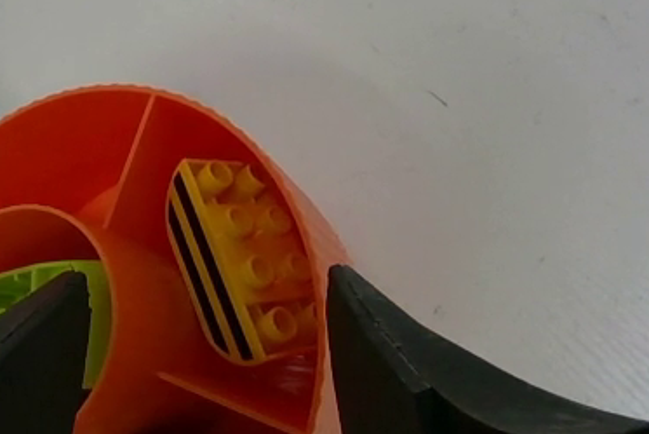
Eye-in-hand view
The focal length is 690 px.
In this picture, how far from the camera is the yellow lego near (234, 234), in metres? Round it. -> It's roughly 0.19 m from the lens.
